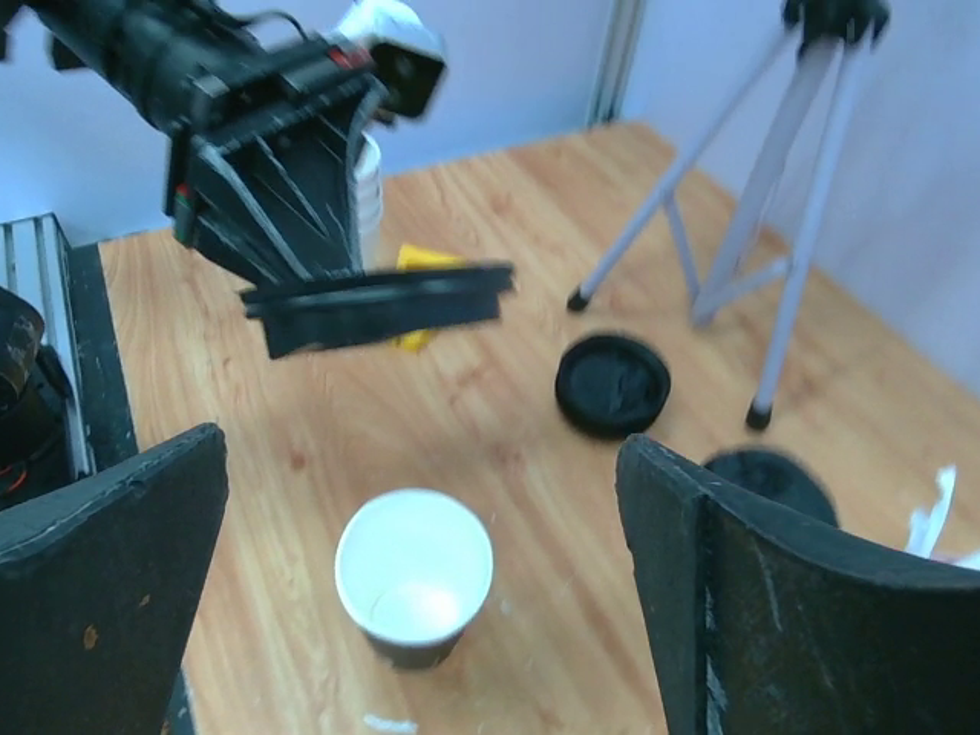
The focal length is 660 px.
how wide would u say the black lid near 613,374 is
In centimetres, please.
9.4 cm
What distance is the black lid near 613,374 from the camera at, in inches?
21.8 in
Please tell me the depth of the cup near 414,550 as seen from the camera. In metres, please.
0.398 m
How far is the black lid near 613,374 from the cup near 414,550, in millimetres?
247 mm
